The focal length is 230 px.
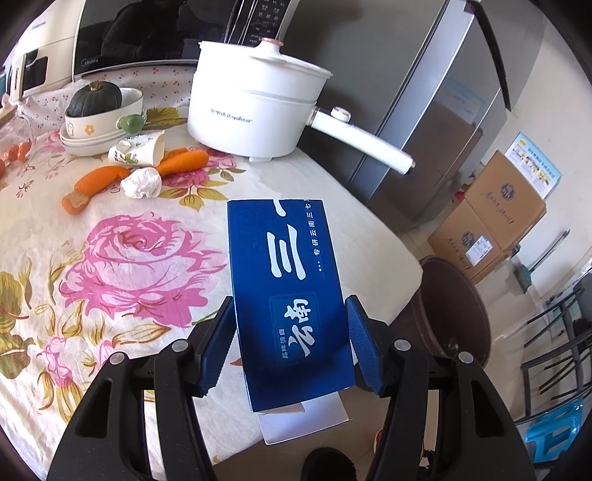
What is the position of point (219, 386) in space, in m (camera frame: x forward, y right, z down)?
(0.143, -0.054, 0.107)

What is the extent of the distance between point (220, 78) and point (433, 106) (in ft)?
1.272

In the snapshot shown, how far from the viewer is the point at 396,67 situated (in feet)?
1.084

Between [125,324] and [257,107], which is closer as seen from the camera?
[125,324]

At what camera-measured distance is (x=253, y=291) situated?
0.109 m

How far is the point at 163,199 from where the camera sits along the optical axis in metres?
0.242

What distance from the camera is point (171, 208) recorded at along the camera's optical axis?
0.782 feet

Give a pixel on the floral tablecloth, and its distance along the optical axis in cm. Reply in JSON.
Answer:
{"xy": [110, 259], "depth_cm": 17.2}

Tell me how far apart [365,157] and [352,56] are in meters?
0.275

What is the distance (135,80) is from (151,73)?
1.55 inches

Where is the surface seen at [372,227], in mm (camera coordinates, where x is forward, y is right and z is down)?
(343, 127, -28)

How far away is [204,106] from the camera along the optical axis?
10.98 inches

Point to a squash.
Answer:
(99, 111)

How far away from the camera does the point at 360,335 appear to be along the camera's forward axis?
0.090 meters

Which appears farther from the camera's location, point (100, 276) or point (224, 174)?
point (224, 174)

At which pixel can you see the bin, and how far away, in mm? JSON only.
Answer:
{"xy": [455, 307], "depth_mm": 427}

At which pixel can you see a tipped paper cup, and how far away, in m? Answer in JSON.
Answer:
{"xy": [141, 150], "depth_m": 0.228}

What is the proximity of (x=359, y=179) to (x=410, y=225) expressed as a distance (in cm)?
53.3

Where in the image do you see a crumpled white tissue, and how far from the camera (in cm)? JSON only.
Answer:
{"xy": [142, 182], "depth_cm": 21.6}

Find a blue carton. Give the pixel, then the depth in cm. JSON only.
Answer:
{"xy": [287, 292], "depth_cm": 11.2}

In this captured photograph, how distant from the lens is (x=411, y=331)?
0.300m

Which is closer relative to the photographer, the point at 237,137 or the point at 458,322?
the point at 237,137

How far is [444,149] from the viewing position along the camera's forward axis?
1.611 ft
